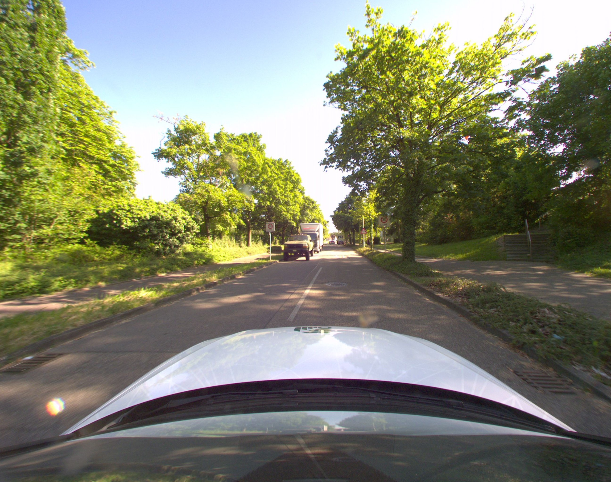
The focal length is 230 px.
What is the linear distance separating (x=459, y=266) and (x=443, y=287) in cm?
581

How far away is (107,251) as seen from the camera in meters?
10.6

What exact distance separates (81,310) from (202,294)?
2.62m

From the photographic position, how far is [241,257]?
780 inches

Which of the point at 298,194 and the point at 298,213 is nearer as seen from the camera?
the point at 298,194

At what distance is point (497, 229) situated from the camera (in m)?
17.8

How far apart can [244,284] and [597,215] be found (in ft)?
58.1

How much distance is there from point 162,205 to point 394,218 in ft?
43.1

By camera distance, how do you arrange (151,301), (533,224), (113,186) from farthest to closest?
(113,186) > (533,224) > (151,301)

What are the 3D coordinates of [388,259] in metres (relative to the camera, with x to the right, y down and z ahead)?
(4.66, 1.18, 13.52)

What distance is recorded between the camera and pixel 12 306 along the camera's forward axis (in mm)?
5642

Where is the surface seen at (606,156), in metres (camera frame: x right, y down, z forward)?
(11.66, -3.22, 8.99)

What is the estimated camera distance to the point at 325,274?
32.9ft

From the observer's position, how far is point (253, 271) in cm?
1202

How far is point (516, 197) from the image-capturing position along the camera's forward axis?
17.2 meters

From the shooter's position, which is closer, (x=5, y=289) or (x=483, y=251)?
(x=5, y=289)

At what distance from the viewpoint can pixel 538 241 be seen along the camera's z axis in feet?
44.7

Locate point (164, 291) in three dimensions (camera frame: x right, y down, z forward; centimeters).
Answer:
(-428, 150, 673)

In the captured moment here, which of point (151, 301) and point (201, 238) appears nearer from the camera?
point (151, 301)

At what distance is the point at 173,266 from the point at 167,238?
2211 mm

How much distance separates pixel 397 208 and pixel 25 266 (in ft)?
53.0

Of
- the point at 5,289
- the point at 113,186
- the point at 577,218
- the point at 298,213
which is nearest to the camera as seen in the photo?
the point at 5,289

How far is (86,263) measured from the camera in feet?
32.2
